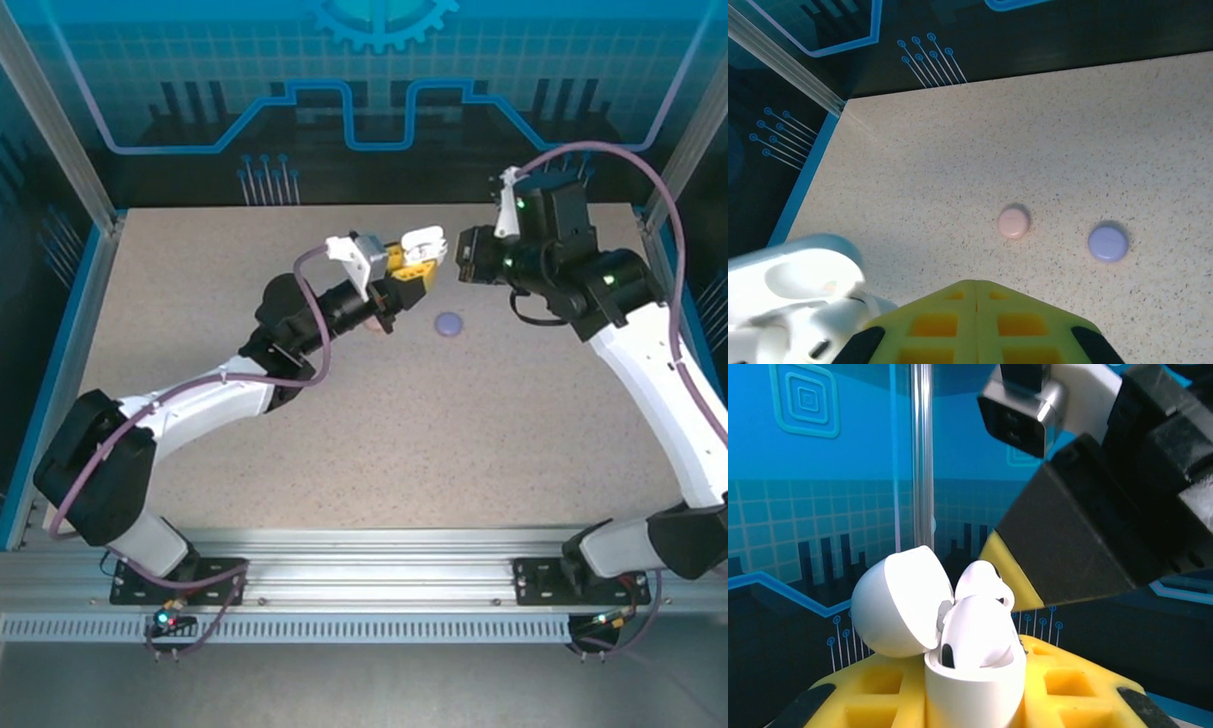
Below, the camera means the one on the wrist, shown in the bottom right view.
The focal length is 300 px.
If you measured from the camera, would the white charging case at x=974, y=682 or the metal post at x=923, y=455 be closer?
The white charging case.
What's the 3D distance the metal post at x=923, y=455 to the white charging case at x=974, y=682?
28.5 inches.
What's the range from the camera to the spot at pixel x=1028, y=581?
4.4 inches.
Please report the distance between the lens and the spot at pixel x=1026, y=625.
27.6 inches.
